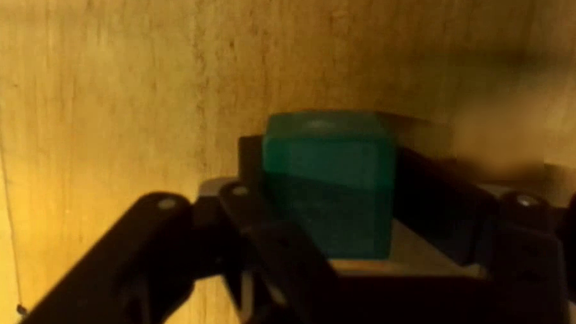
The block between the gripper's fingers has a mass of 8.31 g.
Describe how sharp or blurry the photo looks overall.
Somewhat soft and blurry
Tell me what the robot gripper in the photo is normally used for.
Grasping and holding objects
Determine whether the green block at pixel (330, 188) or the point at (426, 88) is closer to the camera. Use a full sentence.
For the green block at pixel (330, 188) versus the point at (426, 88), closer to the camera is the green block at pixel (330, 188).
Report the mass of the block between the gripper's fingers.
8.31 g
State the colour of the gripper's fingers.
The gripper's fingers are black.
